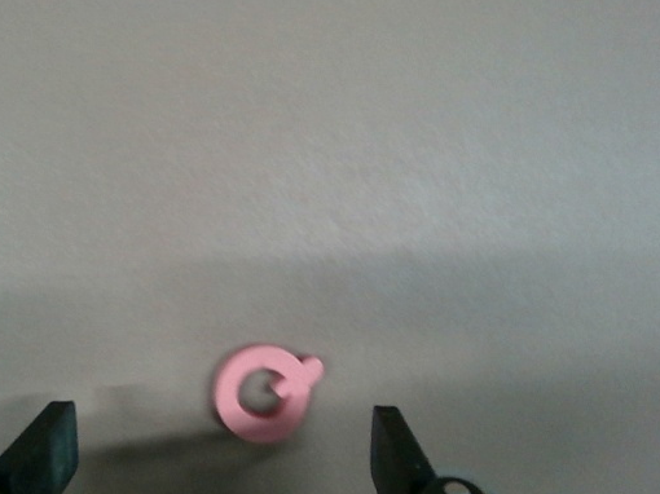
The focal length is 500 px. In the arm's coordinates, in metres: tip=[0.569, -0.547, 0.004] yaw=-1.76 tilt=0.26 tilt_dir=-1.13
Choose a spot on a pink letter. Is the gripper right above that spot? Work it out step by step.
Pink letter: pixel (265, 392)
Spot straight below the gripper: (223, 426)
Error right in the image ≈ 0.017 m
Error up in the image ≈ 0.008 m
Image right, in the arm's axes = (cos(yaw), sin(yaw)) = (cos(-1.76), sin(-1.76)) = (-0.188, -0.982)
Image up, in the arm's axes = (-sin(yaw), cos(yaw)) = (0.982, -0.188)
Move = error right * image right + error up * image up = 0.017 * (-0.188, -0.982) + 0.008 * (0.982, -0.188) = (0.005, -0.018) m
New position = tip + move = (0.569, -0.547) + (0.005, -0.018) = (0.574, -0.565) m
Distance to move = sqrt(0.005^2 + (-0.018)^2) = 0.019 m
Lined up (within 0.02 m)? 0.019 < 0.02, so yes
